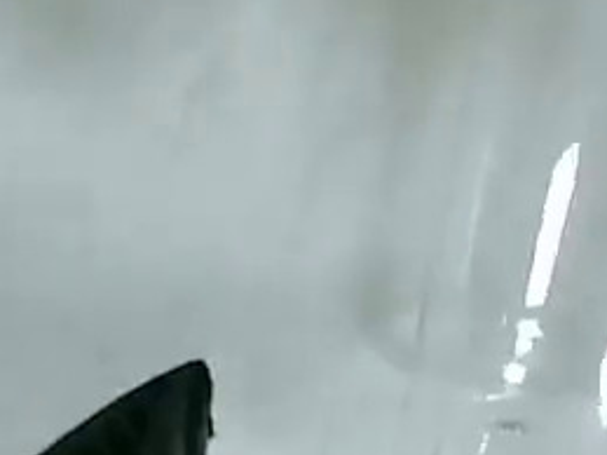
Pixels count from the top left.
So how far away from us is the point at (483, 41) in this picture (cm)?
15.4
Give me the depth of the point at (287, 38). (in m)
0.155
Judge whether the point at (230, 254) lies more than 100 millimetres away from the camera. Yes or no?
yes
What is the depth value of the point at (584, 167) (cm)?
16.0
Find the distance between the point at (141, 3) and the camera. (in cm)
15.4
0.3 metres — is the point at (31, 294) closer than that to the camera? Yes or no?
yes
